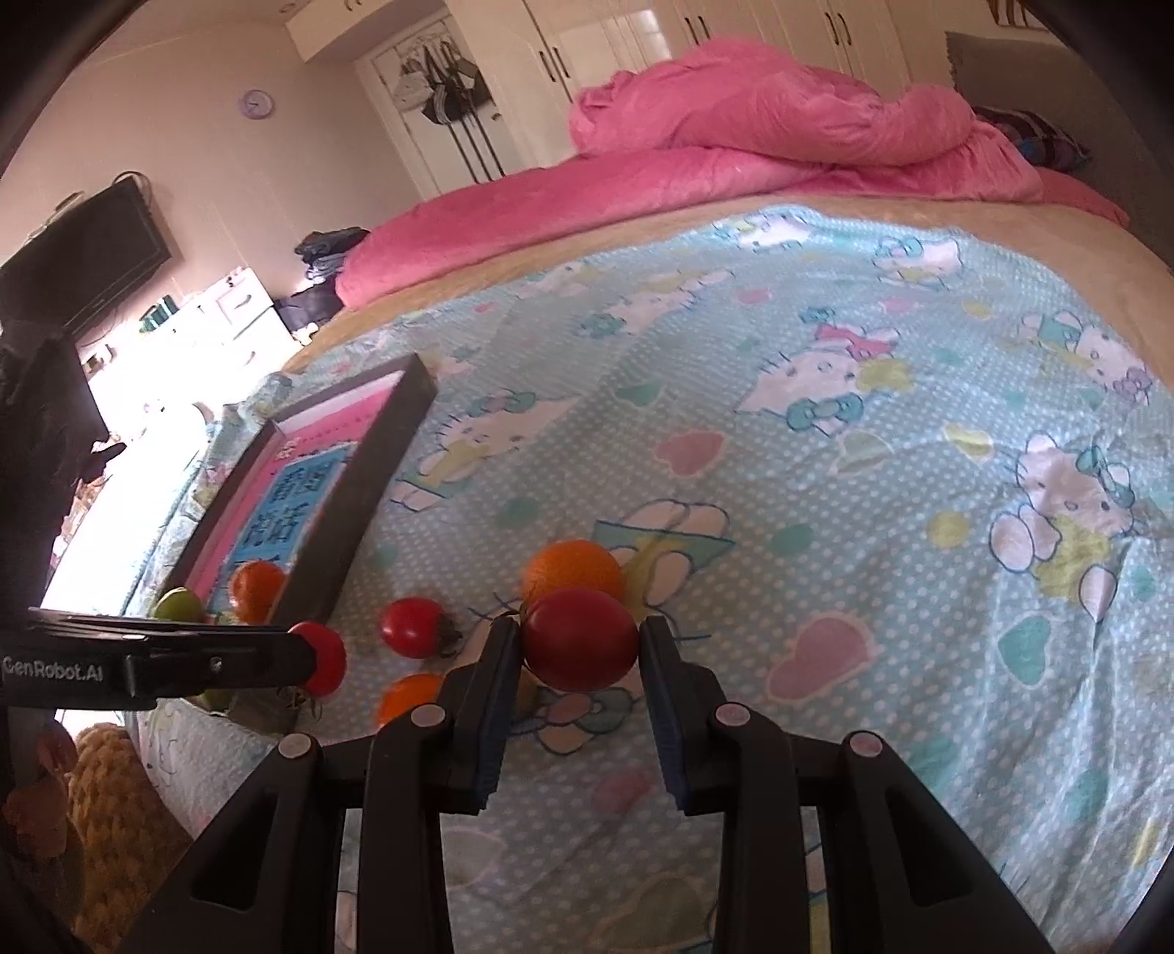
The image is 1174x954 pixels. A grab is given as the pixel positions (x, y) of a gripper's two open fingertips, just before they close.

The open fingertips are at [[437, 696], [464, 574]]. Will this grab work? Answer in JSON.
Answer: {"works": false, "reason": "slips"}

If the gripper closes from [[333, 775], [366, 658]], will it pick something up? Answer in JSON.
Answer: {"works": false, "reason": "misses"}

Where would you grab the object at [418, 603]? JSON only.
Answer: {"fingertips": [[412, 680], [424, 590]]}

